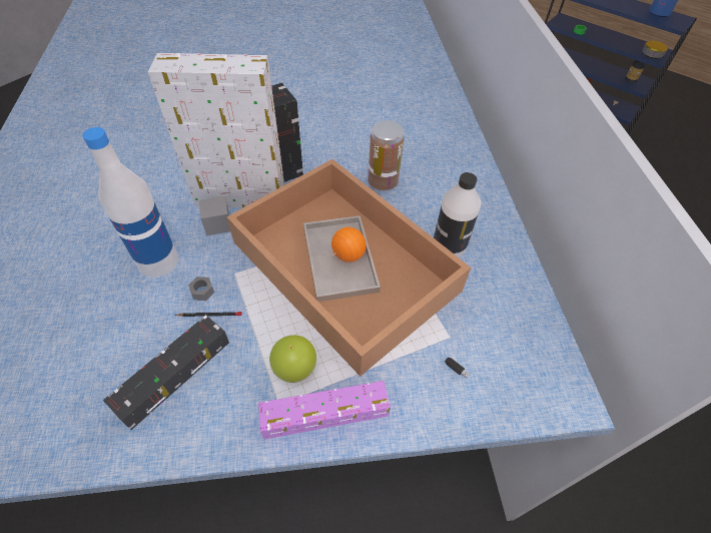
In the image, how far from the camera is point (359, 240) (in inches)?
34.19

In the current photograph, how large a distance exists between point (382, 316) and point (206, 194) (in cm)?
44.7

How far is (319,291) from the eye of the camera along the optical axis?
870 millimetres

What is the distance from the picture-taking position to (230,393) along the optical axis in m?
0.755

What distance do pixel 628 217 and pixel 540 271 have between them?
204 mm

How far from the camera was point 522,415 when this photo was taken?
0.745 metres

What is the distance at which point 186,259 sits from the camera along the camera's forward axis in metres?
0.914

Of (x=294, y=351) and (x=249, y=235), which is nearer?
(x=294, y=351)

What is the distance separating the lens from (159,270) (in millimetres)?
876

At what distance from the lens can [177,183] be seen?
1041 millimetres

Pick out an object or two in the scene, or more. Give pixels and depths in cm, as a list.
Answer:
- tray (336, 271): 89.9 cm
- jar (385, 154): 95.5 cm
- box (322, 410): 70.3 cm
- block (214, 215): 91.6 cm

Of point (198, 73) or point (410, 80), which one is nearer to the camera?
point (198, 73)

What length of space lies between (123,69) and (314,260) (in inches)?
34.94

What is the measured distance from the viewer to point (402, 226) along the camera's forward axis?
90.3cm

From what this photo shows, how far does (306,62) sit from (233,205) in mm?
600

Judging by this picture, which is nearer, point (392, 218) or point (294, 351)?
point (294, 351)

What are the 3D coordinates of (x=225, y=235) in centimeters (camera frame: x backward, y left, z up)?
(-95.3, 26.4, 6.2)

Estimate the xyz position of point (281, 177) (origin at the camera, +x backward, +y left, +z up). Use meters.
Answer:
(-0.987, 0.156, 0.187)
